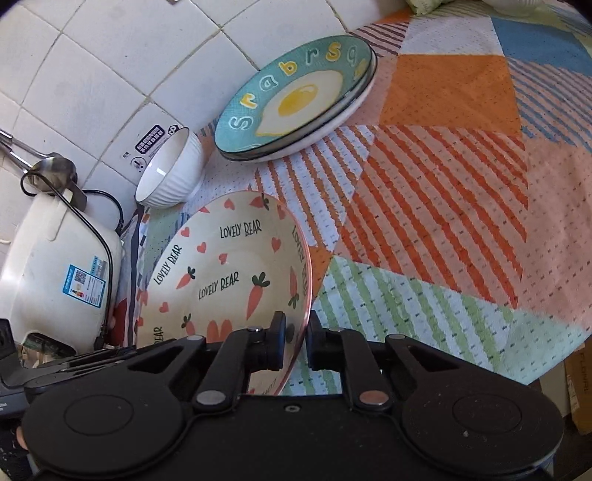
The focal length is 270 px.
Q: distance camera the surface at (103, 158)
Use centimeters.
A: 38.4 centimeters
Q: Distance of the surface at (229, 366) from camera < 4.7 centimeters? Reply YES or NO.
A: NO
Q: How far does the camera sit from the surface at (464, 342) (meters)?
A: 0.117 meters
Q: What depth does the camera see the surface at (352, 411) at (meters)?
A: 0.055 meters
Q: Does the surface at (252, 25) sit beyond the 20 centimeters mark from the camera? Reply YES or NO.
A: YES
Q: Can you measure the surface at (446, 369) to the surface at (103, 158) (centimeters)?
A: 53.6 centimeters
